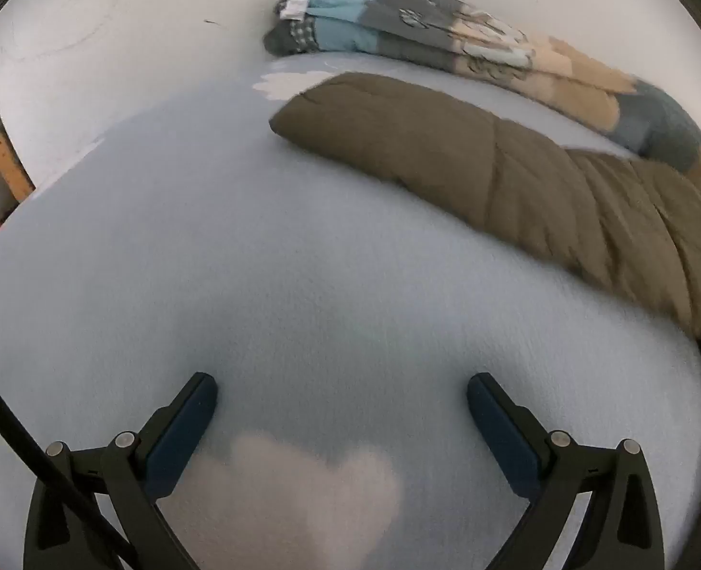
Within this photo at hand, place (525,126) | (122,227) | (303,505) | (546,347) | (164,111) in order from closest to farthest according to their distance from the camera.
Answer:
(303,505) → (546,347) → (122,227) → (525,126) → (164,111)

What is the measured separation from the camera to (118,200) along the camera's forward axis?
6.82 inches

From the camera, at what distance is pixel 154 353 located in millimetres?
102

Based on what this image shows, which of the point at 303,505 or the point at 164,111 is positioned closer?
the point at 303,505

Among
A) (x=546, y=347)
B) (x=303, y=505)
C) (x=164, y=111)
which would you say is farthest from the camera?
(x=164, y=111)

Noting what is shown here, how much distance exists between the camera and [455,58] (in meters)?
0.338

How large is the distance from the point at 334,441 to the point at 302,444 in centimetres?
1.0

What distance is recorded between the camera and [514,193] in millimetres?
139

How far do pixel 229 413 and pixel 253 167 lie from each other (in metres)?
0.156

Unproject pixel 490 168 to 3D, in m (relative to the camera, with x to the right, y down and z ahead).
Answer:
(0.082, -0.068, 0.150)

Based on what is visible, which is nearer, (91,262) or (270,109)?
(91,262)

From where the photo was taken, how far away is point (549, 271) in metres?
0.123

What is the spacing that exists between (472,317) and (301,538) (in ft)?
0.331

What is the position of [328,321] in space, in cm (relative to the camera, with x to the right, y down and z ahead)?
(-0.8, 1.4, 11.2)

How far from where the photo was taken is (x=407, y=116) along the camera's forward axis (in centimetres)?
17.4

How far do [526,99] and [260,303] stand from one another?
45.7cm

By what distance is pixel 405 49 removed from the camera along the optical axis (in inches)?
14.26

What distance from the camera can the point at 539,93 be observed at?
312mm

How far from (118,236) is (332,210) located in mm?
142

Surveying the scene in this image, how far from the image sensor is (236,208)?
0.155 metres

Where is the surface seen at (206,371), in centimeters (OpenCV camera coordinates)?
(-5.4, 3.3, 9.9)

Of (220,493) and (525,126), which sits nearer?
(220,493)

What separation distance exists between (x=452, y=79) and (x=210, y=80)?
0.381 metres
